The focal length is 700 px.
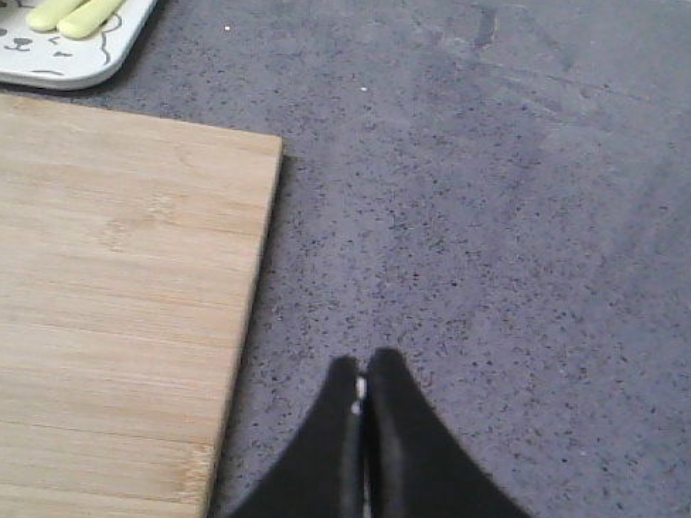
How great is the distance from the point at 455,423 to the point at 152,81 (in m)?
0.293

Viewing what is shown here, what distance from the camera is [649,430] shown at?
31.5 centimetres

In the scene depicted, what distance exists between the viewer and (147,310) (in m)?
0.304

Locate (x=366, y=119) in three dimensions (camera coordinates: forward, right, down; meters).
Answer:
(0.455, 0.014, -0.092)

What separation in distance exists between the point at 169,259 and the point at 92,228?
0.041 meters

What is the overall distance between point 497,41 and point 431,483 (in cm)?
53.3

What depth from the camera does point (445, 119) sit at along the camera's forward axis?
1.536 feet

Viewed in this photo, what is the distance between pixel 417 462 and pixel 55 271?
0.881 ft

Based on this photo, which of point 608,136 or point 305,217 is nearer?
point 305,217

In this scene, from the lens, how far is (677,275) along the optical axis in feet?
1.277

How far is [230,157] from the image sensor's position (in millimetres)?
381

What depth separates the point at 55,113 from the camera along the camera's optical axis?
0.387 m

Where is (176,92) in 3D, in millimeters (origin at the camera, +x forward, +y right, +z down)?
(446, -109, -107)

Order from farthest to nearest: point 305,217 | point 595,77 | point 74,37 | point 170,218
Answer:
point 595,77, point 74,37, point 305,217, point 170,218

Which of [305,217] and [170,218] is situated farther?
[305,217]

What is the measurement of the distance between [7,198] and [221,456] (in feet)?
0.545

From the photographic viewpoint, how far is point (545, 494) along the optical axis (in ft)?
0.942

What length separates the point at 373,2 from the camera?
0.577 metres

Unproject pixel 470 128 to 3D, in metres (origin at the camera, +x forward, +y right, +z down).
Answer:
(0.465, 0.085, -0.089)

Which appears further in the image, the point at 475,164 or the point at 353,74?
the point at 353,74

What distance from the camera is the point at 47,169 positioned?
35.7 centimetres

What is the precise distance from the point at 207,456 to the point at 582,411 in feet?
0.545

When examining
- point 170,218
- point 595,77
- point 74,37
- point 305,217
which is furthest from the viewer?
point 595,77
